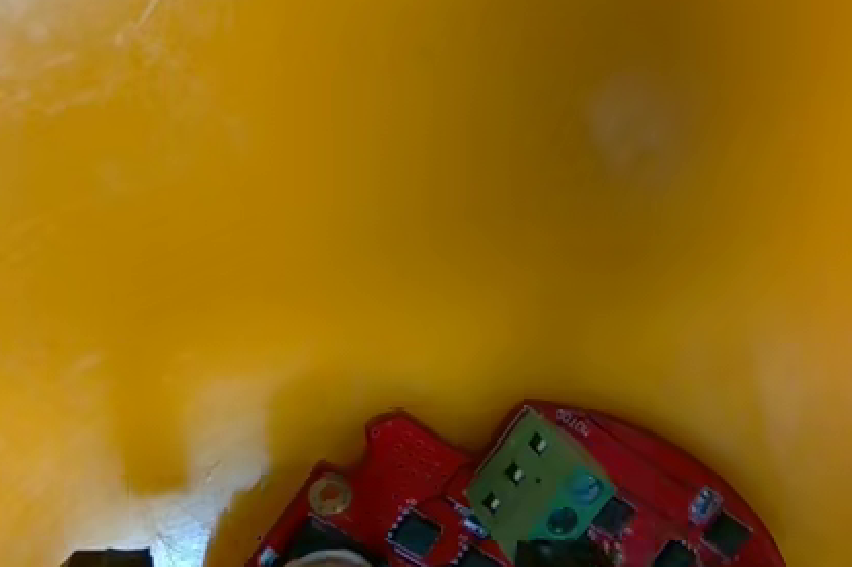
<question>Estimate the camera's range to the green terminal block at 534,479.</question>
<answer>4.1 in.</answer>
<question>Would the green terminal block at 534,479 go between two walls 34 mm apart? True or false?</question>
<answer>True.</answer>
